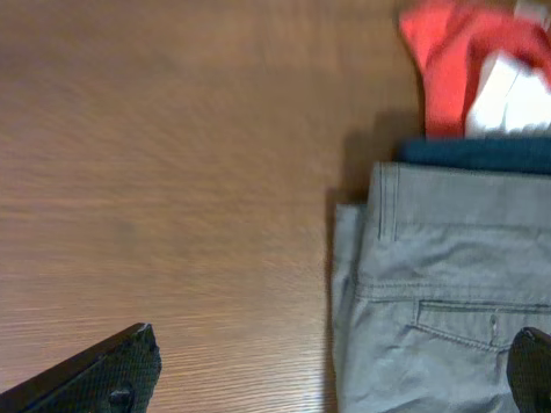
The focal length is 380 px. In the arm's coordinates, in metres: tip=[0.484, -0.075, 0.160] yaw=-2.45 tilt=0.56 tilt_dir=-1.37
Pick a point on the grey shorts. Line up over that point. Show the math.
Grey shorts: at (481, 254)
Going straight down, the gripper lands at: (262, 272)
Error right in the image ≈ 0.149 m
Error up in the image ≈ 0.013 m
Image right, in the arm's axes = (cos(yaw), sin(yaw)) = (cos(-2.45), sin(-2.45)) = (-0.770, -0.638)
Image up, in the arm's axes = (-sin(yaw), cos(yaw)) = (0.638, -0.770)
Move = error right × image right + error up × image up = 0.149 × (-0.770, -0.638) + 0.013 × (0.638, -0.770) = (-0.106, -0.105) m
Goal = tip + move = (0.484, -0.075) + (-0.106, -0.105) = (0.378, -0.180) m
Distance to move = √((-0.106)² + (-0.105)²) = 0.149 m
Already lined up (within 0.02 m)? 0.149 ≥ 0.02, so no
